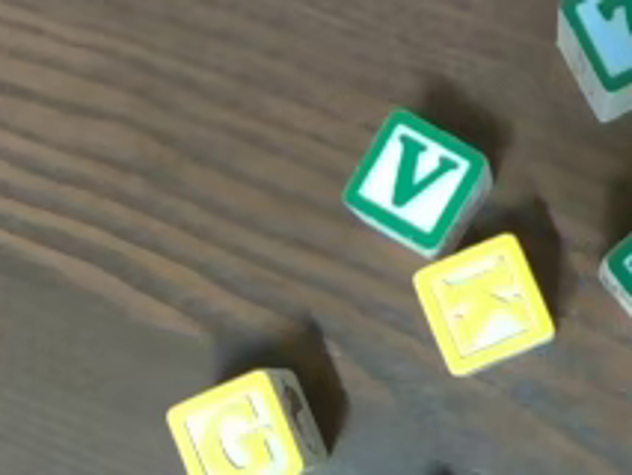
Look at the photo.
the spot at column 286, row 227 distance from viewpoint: 0.300 meters.
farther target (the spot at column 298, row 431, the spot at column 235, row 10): The spot at column 235, row 10.
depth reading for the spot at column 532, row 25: 0.292 meters.
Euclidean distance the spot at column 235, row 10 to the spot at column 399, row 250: 0.092 meters.
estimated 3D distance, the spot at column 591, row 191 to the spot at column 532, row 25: 0.055 meters.
